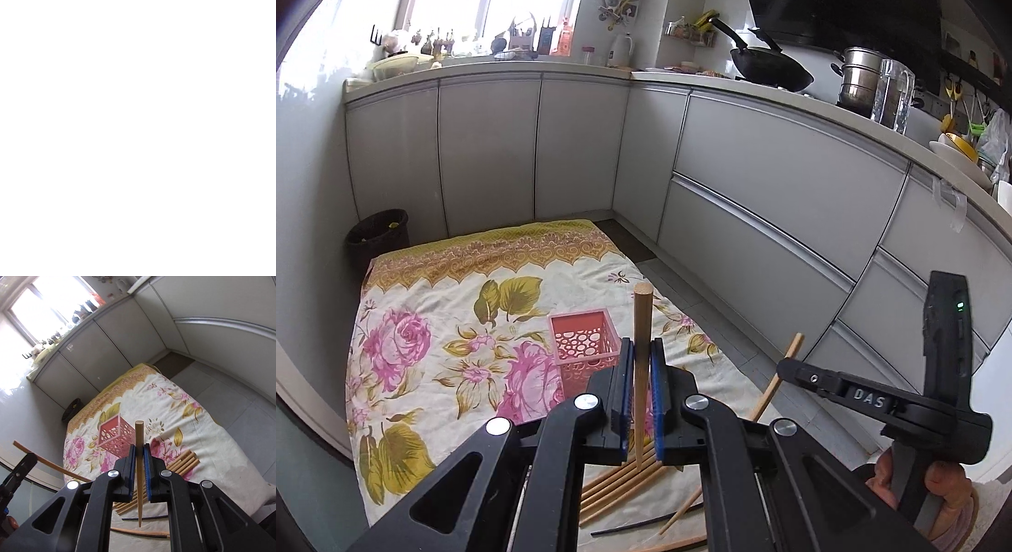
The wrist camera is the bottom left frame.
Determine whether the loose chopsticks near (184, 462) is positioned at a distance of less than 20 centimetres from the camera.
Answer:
No.
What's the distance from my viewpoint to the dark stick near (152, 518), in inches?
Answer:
8.5
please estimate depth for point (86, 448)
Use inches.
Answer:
20.2
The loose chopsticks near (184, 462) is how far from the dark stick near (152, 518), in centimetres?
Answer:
14.6
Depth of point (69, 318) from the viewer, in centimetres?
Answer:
118.5
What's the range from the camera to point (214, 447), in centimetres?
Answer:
24.0
